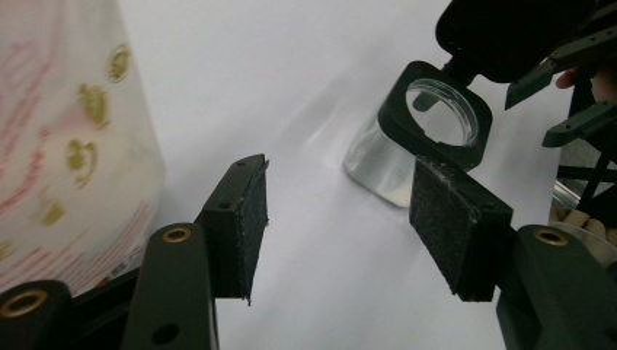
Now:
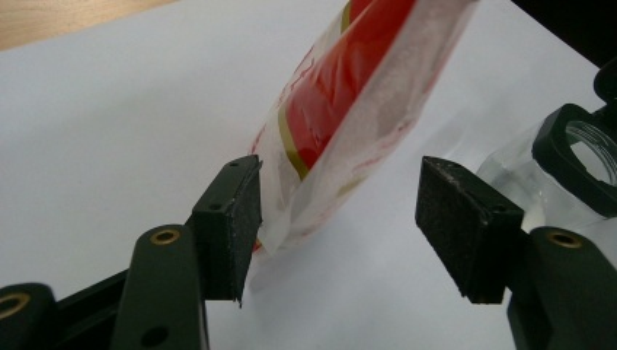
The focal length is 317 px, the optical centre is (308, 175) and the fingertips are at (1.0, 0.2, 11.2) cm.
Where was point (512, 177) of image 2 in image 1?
[373, 149]
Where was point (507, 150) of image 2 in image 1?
[370, 120]
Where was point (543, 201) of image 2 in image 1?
[396, 172]
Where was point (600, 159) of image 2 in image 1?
[454, 114]
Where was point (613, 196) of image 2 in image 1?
[452, 156]
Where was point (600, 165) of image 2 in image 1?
[454, 120]
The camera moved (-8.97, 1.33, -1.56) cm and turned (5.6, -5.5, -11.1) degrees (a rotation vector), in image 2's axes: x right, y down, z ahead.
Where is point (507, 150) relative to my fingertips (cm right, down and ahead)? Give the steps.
In image 1: (370, 120)
Lens distortion: small
Without the rotation = (370, 120) rotated by (-5.6, 5.5, 11.1) degrees = (408, 166)
Disparity in x = 408 - 507 = -99 px
Pixels from centre = 408 - 308 = 100 px
Depth = (focal length * move right - pixels from centre * move ahead) / disparity = (317 * (-8.97) - 100 * (-1.56)) / (-99) = (-2843.49 - (-156)) / (-99) = -2687.49 / (-99) = 27.1 cm
Right of the camera = (x - centre x) * depth / focal length = (507 - 308) * 27.1 / 317 = 17.0 cm
Down from the camera = (y - centre y) * depth / focal length = (150 - 175) * 27.1 / 317 = -2.1 cm
From the fingertips = (right, down, depth) - fingertips = (17.0, -2.1, 27.1) - (1.0, 0.2, 11.2) = (16.0, -2.3, 15.9) cm
Between the fingers? no
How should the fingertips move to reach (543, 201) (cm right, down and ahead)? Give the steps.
In image 1: (396, 172)
Lens distortion: small
Without the rotation = (396, 172) rotated by (-5.6, 5.5, 11.1) degrees = (426, 224)
Disparity in x = 426 - 543 = -117 px
Pixels from centre = 426 - 308 = 118 px
Depth = (focal length * move right - pixels from centre * move ahead) / disparity = (317 * (-8.97) - 118 * (-1.56)) / (-117) = (-2843.49 - (-184.08)) / (-117) = -2659.41 / (-117) = 22.7 cm
Right of the camera: about 17.0 cm
Down from the camera: about 1.9 cm
From the fingertips = (right, down, depth) - fingertips = (17.0, 1.9, 22.7) - (1.0, 0.2, 11.2) = (16.0, 1.7, 11.5) cm
Between the fingers? no
